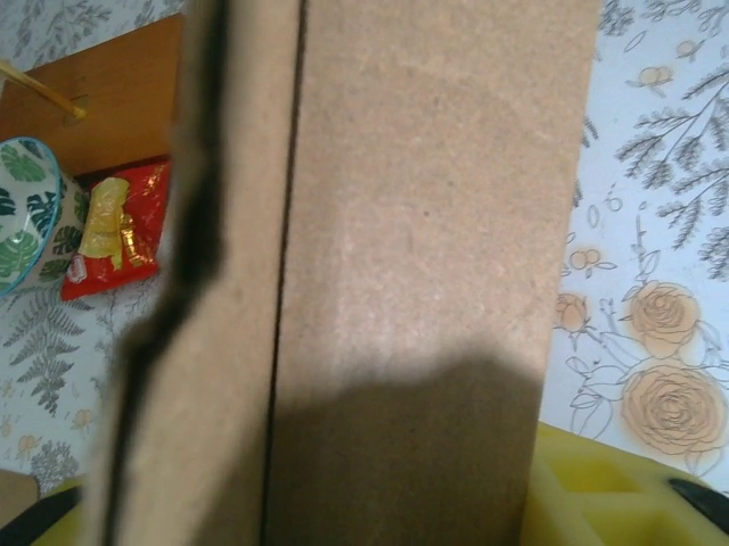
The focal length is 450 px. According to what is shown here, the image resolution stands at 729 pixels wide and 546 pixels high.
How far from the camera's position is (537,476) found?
6.6 cm

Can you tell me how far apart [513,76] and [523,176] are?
0.013 m

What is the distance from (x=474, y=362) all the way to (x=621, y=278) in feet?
0.589

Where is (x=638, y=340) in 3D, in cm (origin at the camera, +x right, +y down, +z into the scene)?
(12.2, 3.0, 19.9)

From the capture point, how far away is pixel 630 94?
0.729 ft

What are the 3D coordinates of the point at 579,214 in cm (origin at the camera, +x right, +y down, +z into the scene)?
(10.5, -3.0, 22.0)

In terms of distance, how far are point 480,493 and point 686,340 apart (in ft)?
0.590

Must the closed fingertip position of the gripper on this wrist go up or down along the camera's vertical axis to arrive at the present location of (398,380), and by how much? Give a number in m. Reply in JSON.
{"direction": "up", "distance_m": 0.020}

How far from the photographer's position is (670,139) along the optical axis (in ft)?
0.694

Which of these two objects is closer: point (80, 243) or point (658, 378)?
point (658, 378)

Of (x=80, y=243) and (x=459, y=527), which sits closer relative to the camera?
(x=459, y=527)

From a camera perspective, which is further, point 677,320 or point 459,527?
point 677,320

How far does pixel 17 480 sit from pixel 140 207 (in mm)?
218

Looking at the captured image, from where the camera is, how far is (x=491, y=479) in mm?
62

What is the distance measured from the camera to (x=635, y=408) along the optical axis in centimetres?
19.4

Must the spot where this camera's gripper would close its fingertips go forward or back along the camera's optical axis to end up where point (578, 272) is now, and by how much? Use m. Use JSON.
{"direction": "forward", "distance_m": 0.120}

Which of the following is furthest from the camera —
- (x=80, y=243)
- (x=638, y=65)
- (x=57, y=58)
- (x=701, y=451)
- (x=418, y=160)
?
(x=57, y=58)

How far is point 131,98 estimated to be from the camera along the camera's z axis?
1.109 ft

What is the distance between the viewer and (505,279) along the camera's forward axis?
0.200 ft

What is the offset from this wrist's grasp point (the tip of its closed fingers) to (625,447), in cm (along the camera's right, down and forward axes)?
(11.1, 4.2, 9.8)

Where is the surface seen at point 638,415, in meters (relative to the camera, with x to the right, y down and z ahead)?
(0.118, 0.062, 0.193)

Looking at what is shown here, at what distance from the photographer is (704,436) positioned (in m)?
0.183

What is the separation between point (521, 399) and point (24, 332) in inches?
16.42

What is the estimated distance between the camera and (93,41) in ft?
1.322

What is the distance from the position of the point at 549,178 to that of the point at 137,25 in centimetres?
44.5

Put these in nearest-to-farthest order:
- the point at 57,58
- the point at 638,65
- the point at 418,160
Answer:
the point at 418,160, the point at 638,65, the point at 57,58

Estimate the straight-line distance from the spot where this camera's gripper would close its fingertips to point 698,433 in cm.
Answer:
16.7
